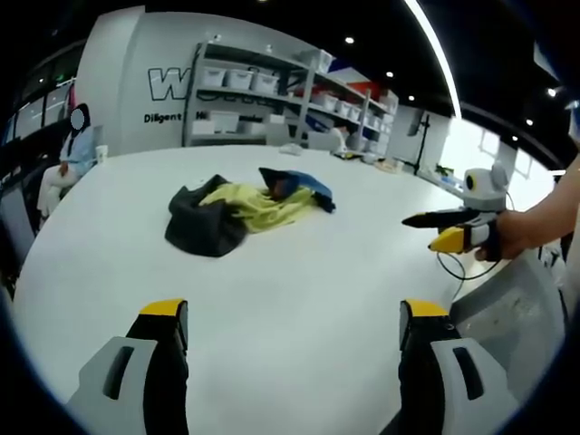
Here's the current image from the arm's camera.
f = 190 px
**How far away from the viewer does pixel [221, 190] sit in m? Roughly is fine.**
0.3 m from the camera.

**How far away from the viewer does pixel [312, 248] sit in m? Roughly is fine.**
0.3 m from the camera.

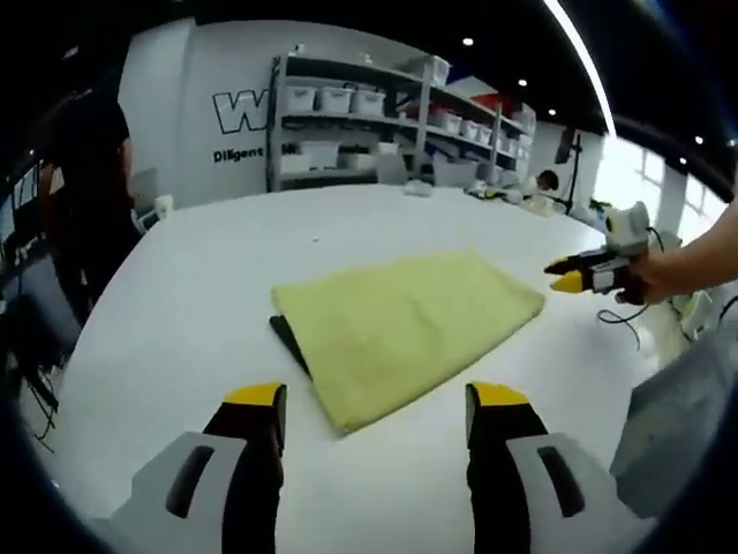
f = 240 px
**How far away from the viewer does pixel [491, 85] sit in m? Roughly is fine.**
3.2 m from the camera.

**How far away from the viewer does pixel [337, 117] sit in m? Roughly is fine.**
1.8 m from the camera.

